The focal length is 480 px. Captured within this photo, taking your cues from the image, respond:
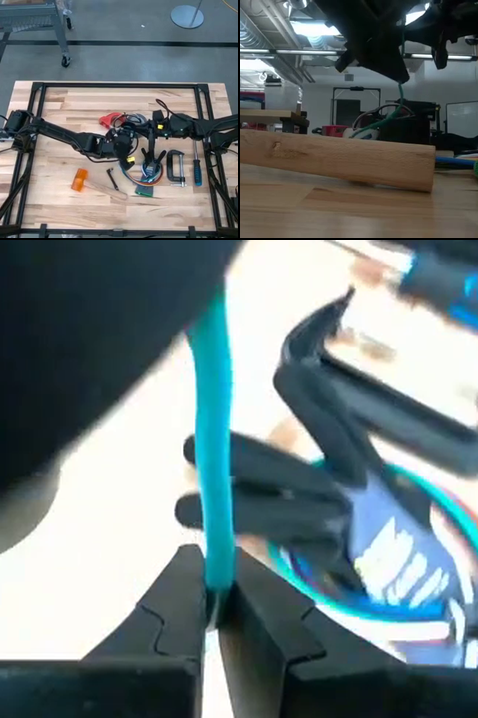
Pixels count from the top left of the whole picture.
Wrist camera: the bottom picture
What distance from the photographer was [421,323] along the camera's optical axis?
366 mm

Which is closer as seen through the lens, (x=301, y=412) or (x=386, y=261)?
(x=301, y=412)

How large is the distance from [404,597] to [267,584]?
0.17 m

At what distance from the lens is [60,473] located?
246 mm

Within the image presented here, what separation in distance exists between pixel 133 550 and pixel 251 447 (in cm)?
7.9

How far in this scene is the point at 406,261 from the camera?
371 mm

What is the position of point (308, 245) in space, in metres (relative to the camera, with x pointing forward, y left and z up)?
(0.387, -0.052, 0.182)

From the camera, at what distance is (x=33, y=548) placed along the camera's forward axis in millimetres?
223

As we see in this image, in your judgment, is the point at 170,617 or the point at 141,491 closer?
the point at 170,617

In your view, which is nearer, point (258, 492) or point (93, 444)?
point (258, 492)

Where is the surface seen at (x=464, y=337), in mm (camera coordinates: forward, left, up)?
(368, -156, 100)

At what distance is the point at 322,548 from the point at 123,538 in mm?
98

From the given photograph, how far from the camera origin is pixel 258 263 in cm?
36.5

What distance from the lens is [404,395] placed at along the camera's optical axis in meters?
0.30

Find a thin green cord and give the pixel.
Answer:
(210, 438)

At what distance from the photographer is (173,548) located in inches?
9.49

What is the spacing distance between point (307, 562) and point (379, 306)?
22.0cm

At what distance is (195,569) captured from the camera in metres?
0.09
